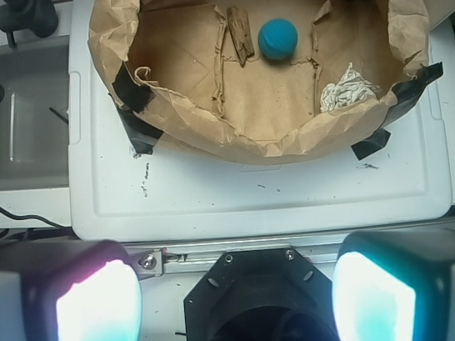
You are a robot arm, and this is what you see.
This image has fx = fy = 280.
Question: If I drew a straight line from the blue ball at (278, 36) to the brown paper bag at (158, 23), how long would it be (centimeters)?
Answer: 13.9 centimeters

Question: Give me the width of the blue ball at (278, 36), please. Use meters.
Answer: 0.039 meters

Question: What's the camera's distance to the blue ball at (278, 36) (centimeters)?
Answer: 27.2 centimeters

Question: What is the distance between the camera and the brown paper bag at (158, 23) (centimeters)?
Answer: 31.0 centimeters

